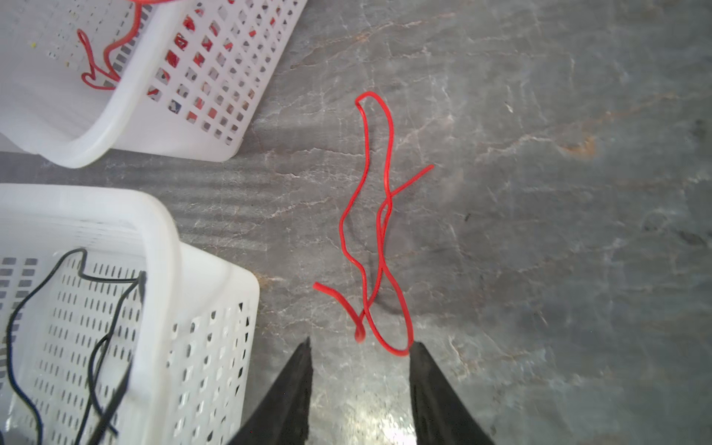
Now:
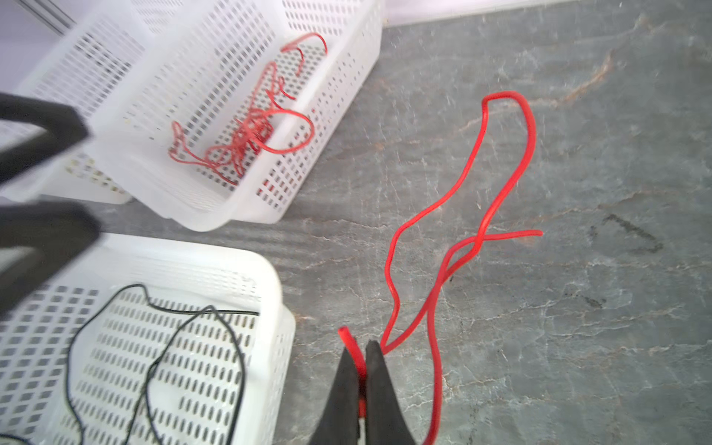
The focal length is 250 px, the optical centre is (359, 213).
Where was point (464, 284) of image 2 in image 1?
[485, 223]
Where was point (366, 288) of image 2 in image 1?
[349, 237]
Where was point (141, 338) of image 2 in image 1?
[91, 309]
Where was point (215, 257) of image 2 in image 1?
[89, 205]
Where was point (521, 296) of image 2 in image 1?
[574, 235]
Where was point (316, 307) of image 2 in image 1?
[286, 265]
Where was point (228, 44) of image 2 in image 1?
out of view
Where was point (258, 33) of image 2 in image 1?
out of view
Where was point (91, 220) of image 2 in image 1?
moved
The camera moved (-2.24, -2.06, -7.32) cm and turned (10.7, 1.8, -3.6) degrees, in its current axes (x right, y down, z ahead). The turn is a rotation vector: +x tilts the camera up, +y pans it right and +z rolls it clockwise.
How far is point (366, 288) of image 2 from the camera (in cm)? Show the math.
Match in image 1: (349, 237)
Lens distortion: small
Corrected for the turn = (349, 237) rotated by (-10.7, -1.8, 3.6) degrees = (338, 285)
Disparity in x = 338 − 366 = -28 px
Pixels from centre = 338 − 359 = -21 px
Depth = (focal length × move right − pixels from centre × move ahead) ÷ disparity = (250 × (-2.24) − (-21) × (-7.32)) ÷ (-28) = (-560 − 153.72) ÷ (-28) = -713.72 ÷ (-28) = 25.5 cm
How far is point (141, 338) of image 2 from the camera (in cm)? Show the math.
Match in image 1: (91, 309)
Lens distortion: small, but non-square pixels can throw off triangulation
Depth by eye ≈ 29.0 cm
